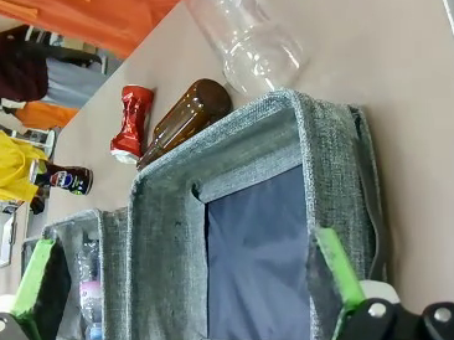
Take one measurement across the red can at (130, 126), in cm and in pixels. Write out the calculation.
Real span ≈ 12.5 cm
Edges: (124, 162), (139, 86)
Span in the image = √((139 − 124)² + (162 − 86)²) = 77 px
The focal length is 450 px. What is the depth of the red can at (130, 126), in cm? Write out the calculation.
Distance = focal length × real span / span in the image = 450 × 12.5 / 77 = 73.1 cm
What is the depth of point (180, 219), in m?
0.540
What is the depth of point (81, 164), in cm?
106.2
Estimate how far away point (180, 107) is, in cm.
55.0
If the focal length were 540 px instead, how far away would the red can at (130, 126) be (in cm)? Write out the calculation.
Distance = focal length × real span / span in the image = 540 × 12.5 / 77 = 87.7 cm
